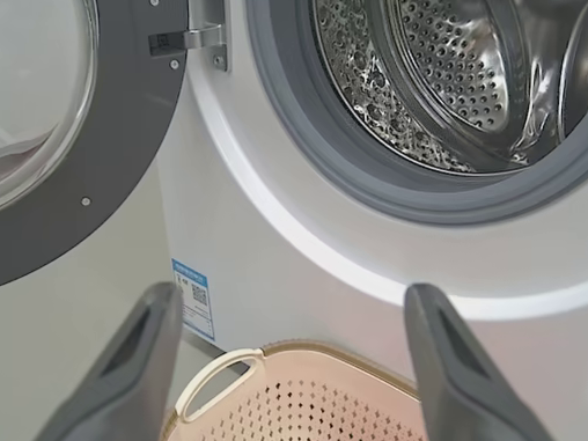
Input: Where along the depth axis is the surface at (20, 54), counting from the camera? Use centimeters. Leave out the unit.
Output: 39.6
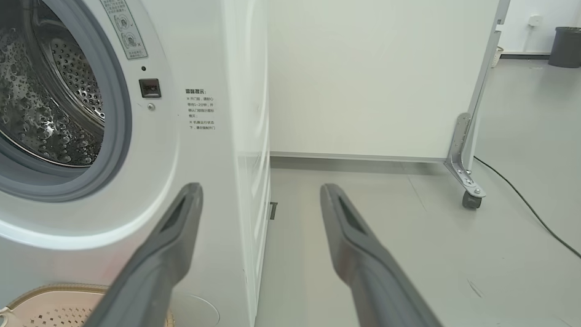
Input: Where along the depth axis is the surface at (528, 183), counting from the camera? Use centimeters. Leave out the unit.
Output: 100.9
